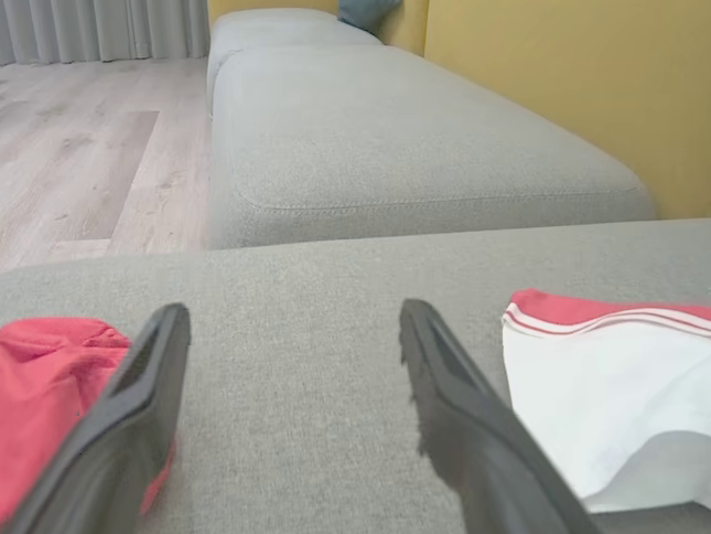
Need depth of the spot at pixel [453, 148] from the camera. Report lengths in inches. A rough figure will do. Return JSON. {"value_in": 29}
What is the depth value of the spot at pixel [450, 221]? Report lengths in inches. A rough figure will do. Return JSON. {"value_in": 26}
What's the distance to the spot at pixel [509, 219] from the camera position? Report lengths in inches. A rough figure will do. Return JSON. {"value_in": 26}
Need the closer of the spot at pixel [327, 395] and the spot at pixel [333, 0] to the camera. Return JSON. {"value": "spot at pixel [327, 395]"}
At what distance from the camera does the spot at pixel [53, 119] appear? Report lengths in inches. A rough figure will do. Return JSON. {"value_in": 83}
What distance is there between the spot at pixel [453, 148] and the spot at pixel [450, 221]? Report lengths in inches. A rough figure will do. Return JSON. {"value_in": 5}
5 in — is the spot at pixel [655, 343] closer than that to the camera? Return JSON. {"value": false}
